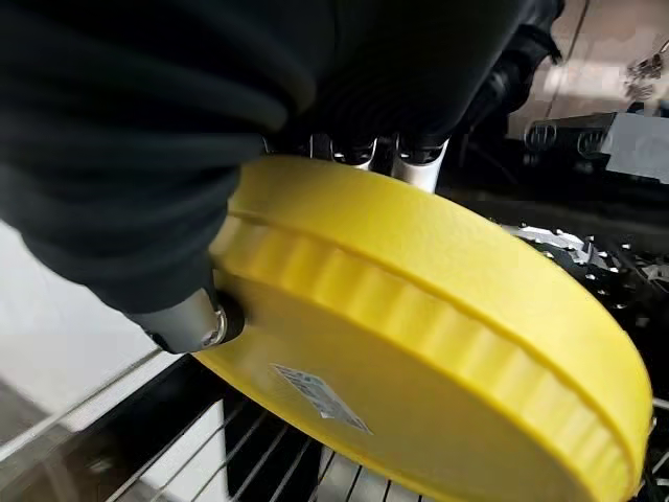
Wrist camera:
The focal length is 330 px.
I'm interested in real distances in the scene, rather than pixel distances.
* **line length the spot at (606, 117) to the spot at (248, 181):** 19.5 centimeters.
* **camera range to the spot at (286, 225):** 9.3 centimeters.
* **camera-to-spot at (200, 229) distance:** 7.4 centimeters.
